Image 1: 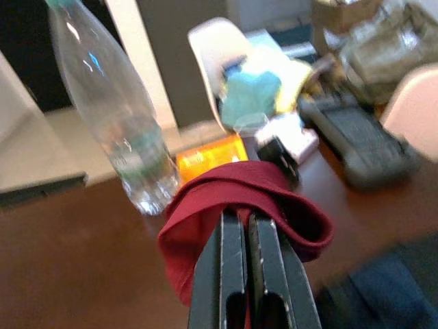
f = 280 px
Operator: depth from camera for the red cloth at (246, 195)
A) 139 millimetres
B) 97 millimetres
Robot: B
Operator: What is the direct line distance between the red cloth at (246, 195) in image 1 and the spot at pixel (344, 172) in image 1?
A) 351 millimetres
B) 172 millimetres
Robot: A
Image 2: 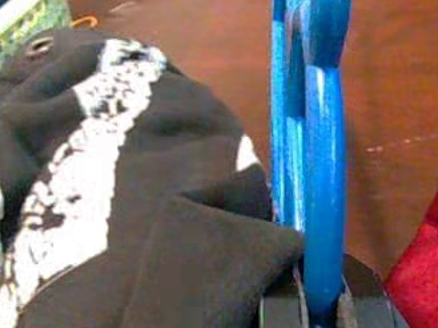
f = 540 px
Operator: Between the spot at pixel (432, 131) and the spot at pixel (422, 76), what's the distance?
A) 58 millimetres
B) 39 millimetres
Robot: B
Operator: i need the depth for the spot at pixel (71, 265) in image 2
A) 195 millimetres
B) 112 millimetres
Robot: B
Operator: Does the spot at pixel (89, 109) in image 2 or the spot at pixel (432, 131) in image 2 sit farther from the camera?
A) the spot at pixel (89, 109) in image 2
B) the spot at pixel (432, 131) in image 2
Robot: B
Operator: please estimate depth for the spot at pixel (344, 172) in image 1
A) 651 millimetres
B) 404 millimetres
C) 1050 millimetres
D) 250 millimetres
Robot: B
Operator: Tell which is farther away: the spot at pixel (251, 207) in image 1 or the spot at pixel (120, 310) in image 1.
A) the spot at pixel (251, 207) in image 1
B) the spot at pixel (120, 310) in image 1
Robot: B
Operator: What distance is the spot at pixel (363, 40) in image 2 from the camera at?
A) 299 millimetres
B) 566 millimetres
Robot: A
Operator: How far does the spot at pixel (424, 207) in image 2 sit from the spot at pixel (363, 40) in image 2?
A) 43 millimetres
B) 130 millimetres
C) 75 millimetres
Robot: B
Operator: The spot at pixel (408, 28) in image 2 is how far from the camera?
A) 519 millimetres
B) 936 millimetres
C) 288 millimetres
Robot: C
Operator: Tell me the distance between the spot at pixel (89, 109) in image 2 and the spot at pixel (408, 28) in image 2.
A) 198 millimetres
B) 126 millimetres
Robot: A
